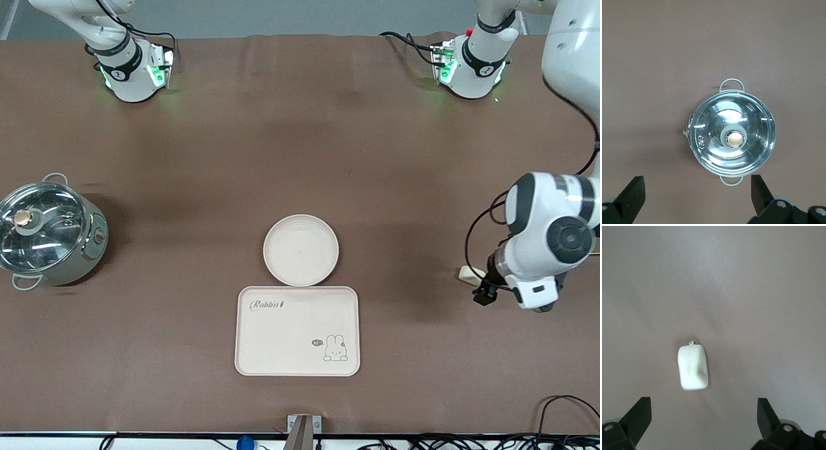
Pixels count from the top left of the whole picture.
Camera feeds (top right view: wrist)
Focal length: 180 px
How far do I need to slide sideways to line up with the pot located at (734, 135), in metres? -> Looks like 0.075 metres to the right.
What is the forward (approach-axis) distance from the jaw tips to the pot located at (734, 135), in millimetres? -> 286 millimetres forward.
